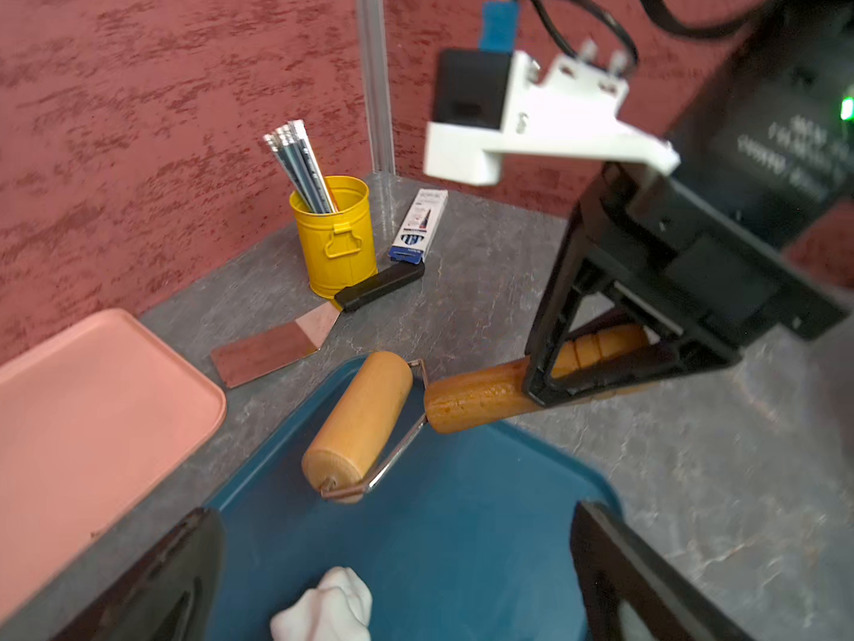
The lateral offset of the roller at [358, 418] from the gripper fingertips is 2 cm left.
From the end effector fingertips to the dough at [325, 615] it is 17 cm.
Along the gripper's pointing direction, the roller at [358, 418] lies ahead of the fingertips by 12 cm.
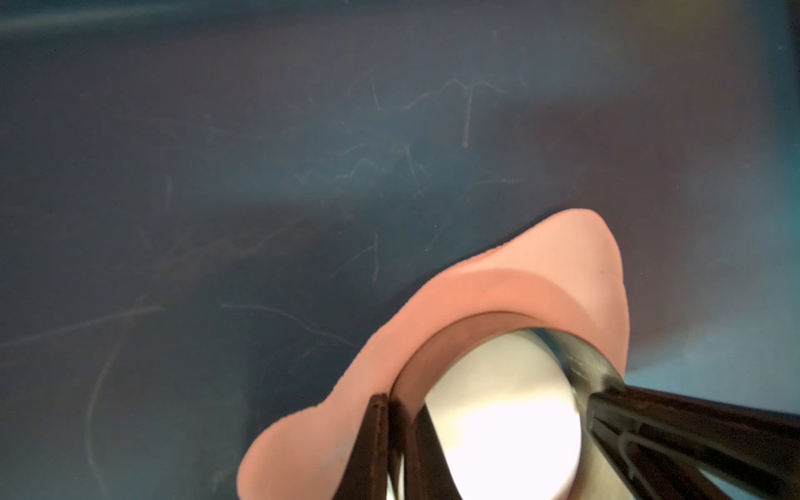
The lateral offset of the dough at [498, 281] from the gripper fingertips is 4 cm right.
